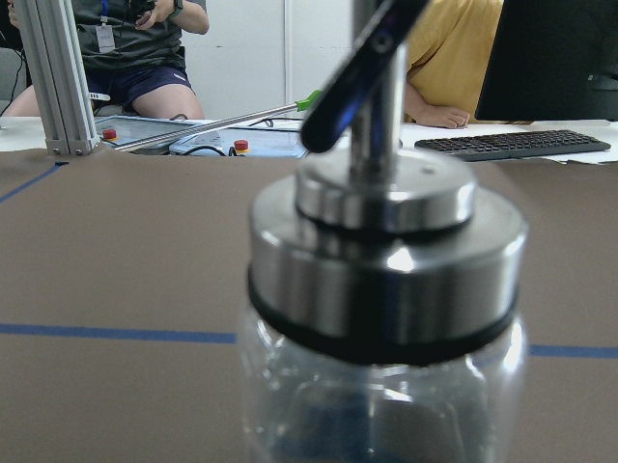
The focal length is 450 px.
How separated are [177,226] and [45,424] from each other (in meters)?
0.241

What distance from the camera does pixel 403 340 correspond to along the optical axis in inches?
2.76

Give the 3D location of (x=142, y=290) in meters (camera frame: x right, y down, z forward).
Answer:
(-0.131, 0.048, 0.349)

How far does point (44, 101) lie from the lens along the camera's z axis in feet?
1.991

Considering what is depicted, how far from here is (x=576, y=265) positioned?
38.7 centimetres

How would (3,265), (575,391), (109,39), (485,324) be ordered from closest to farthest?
(485,324) → (575,391) → (3,265) → (109,39)

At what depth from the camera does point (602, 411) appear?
0.246 meters

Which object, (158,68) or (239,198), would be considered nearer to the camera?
(239,198)

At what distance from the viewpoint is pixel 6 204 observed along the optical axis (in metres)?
0.498

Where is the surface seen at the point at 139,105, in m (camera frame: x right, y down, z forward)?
(-0.582, -0.425, 1.523)

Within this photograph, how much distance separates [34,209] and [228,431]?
38.2cm

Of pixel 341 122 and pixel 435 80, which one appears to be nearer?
pixel 341 122

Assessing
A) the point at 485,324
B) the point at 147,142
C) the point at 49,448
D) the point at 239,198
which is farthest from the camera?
the point at 147,142

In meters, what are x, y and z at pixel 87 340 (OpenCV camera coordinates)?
(-0.147, 0.073, 0.295)

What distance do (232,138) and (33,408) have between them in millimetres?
837

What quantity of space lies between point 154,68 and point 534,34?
132.0 cm

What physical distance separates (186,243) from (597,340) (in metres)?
0.336

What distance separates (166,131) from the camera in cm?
107.9

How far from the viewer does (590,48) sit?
2.263 feet

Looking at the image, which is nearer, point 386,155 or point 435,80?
point 386,155

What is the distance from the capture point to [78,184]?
21.72 inches

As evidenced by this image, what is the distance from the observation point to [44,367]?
274mm

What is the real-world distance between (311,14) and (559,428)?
2399 mm
